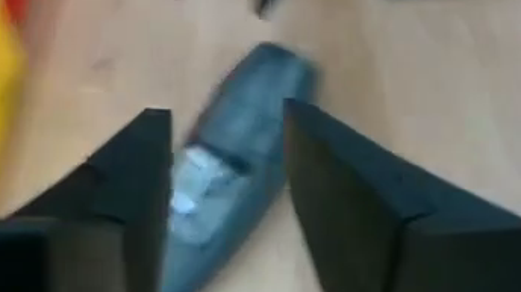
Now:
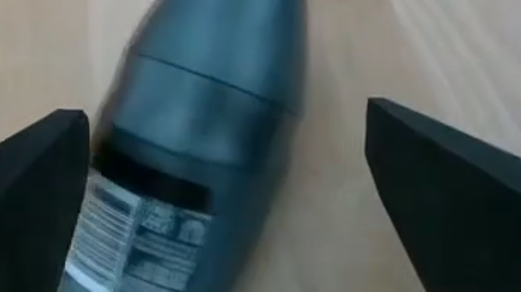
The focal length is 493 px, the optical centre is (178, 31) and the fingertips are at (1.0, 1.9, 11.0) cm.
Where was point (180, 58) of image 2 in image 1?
[242, 97]
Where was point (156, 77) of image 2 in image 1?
[228, 104]
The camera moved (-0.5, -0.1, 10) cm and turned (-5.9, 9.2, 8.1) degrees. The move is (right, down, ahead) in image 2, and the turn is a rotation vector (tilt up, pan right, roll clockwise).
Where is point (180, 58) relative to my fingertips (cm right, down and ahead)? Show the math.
In image 1: (242, 97)
Lens distortion: small
With the camera's turn undone = (242, 97) rotated by (5.9, -9.2, -8.1) degrees = (167, 42)
Parallax in y = 42 - 58 = -16 px
Pixels from centre = 42 - 31 = 11 px
Depth = (focal length * move down - pixels from centre * move ahead) / parallax = (493 * (-0.1) - 11 * 10) / (-16) = (-49.3 - 110) / (-16) = -159.3 / (-16) = 10.0 cm
Right of the camera = (x - centre x) * depth / focal length = (180 - 178) * 10.0 / 493 = 0.0 cm
Down from the camera = (y - centre y) * depth / focal length = (58 - 31) * 10.0 / 493 = 0.5 cm
From the fingertips = (right, down, depth) - fingertips = (0.0, 0.5, 10.0) - (1.0, 1.9, 11.0) = (-1.0, -1.4, -1.0) cm
Between the fingers? maybe
